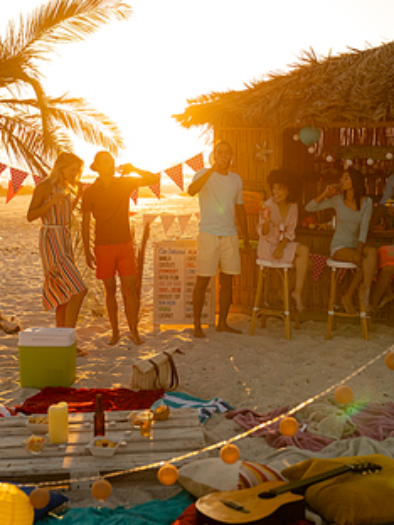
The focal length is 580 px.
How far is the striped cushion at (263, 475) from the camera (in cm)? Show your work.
Edges: (238, 479), (283, 479)
Actual size ≈ 24.7 cm
Apparent size = 283 - 238 = 45 px
Distance = focal length * actual size / apparent size = 580 * 24.7 / 45 = 318.4 cm
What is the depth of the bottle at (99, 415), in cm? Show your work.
Edges: (99, 393), (99, 436)
Actual size ≈ 27.6 cm
Apparent size = 436 - 393 = 43 px
Distance = focal length * actual size / apparent size = 580 * 27.6 / 43 = 372.3 cm
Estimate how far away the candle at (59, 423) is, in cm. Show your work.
Edges: (57, 403), (58, 444)
Actual size ≈ 25.9 cm
Apparent size = sqrt((58 - 57)^2 + (444 - 403)^2) = 41 px
Distance = focal length * actual size / apparent size = 580 * 25.9 / 41 = 366.4 cm
